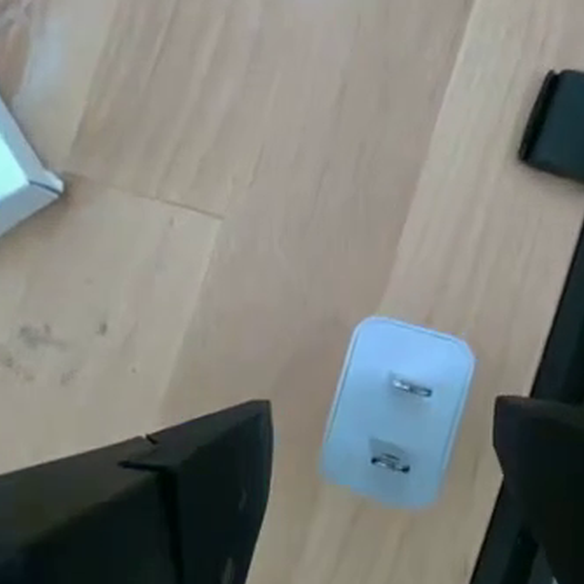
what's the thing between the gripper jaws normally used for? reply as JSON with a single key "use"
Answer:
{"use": "plugging into a wall outlet to power or charge a device"}
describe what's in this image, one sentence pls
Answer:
A white two-prong plug adapter lies on a light wood surface between two black gripper jaws, with the corner of a white box-like object at the left and black objects along the right edge.
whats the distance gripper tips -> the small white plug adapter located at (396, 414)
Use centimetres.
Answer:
roughly 0.5 cm
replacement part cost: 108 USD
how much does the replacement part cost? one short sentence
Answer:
The replacement part costs 108 USD.
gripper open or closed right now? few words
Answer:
open
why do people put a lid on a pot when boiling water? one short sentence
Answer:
A lid traps heat so the water boils faster.
